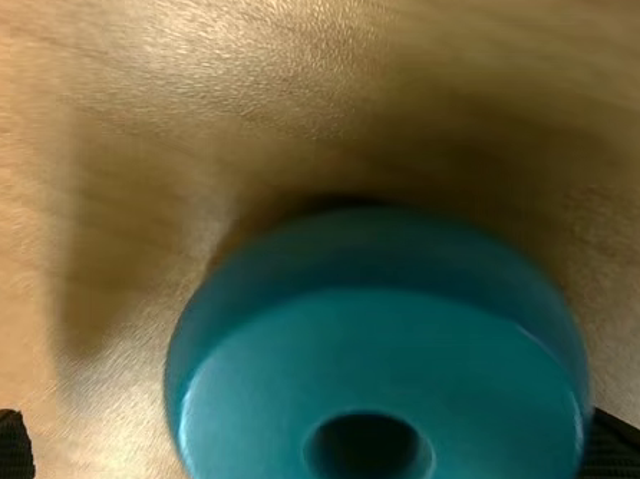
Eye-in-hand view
Prompt: Depth to the spot at 356,62, please. Measure in cm.
Response: 7

Prompt: what is distance of the spot at 43,142 to the camera
Measure in cm.
Response: 8

Prompt: Report the point-to-point distance between the spot at 56,412 and the spot at 556,359. Measure in cm.
Response: 9

Prompt: Let me check the distance from the spot at 547,227 to the spot at 213,367. Measure in cm.
Response: 5

